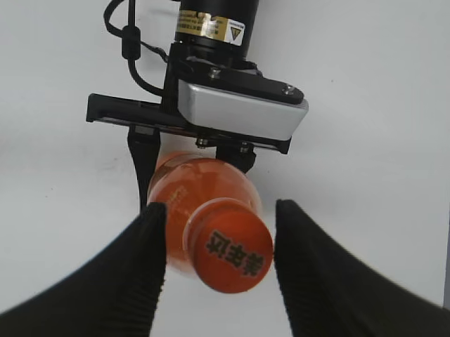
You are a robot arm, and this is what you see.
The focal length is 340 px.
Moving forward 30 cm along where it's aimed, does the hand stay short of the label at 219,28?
No.
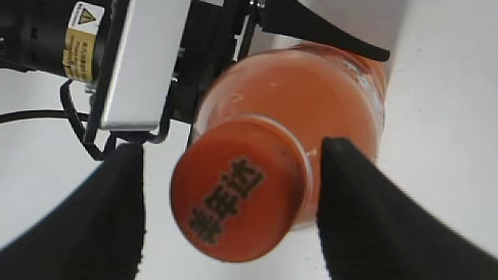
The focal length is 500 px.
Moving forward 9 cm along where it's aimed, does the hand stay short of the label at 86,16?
Yes.
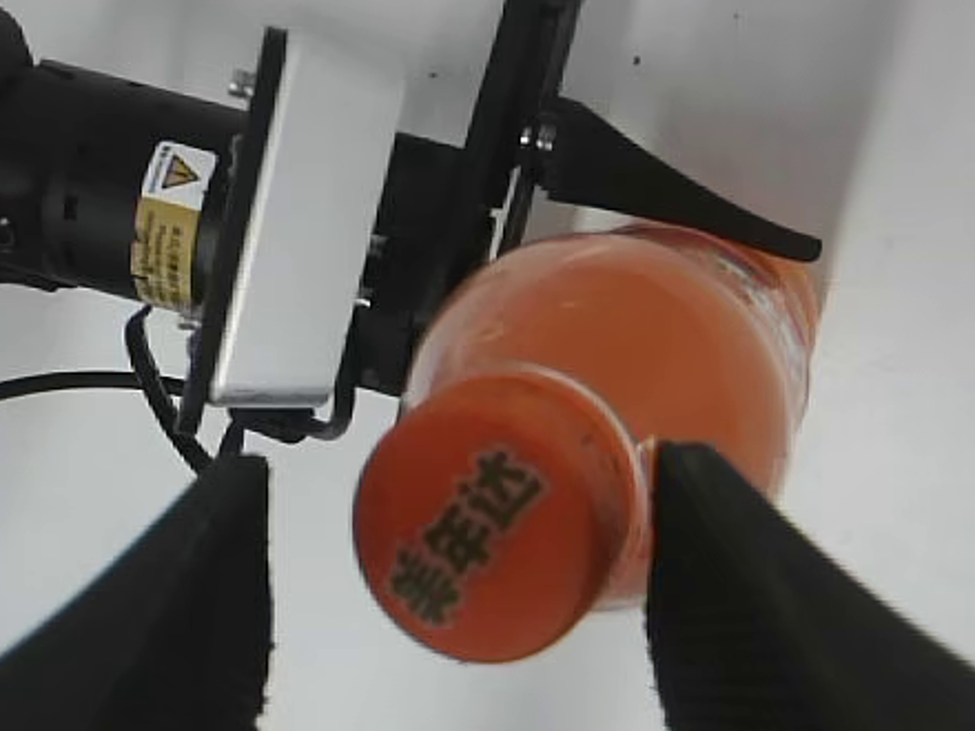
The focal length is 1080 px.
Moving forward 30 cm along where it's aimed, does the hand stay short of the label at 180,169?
No.
